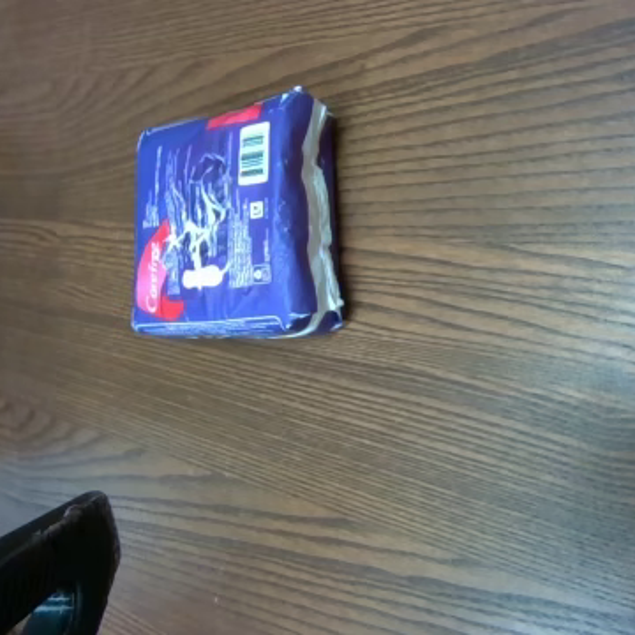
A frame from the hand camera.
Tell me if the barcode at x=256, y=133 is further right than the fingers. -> nope
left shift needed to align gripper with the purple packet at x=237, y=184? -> yep
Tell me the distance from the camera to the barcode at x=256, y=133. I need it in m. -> 0.303
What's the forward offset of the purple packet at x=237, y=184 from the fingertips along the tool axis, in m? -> 0.234
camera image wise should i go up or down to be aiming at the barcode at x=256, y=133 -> up
